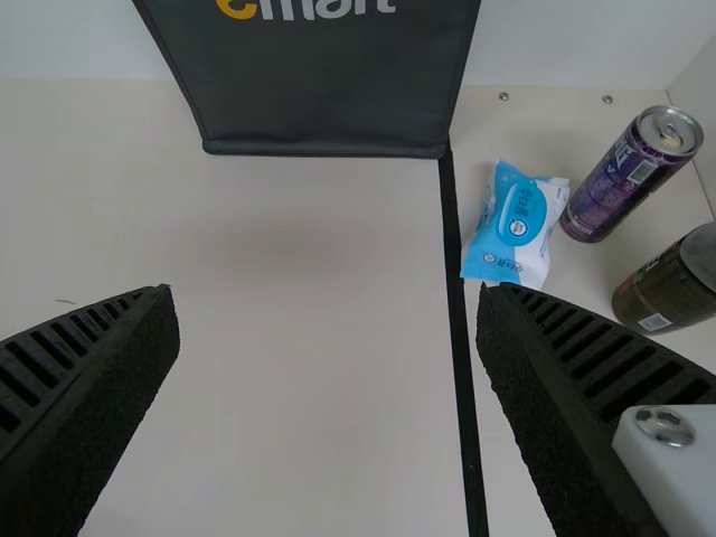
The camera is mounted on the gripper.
Quick check: the purple can wider than 100 mm? Write 1 for yes and 0 for no. 0
How far away from the viewer does the purple can sit? Tell me briefly. The purple can has a depth from the camera of 369 mm.
Distance between the blue-white packet @ (x=523, y=207) and the purple can @ (x=662, y=139) please
Tell me briefly. distance from the blue-white packet @ (x=523, y=207) to the purple can @ (x=662, y=139) is roughly 130 mm
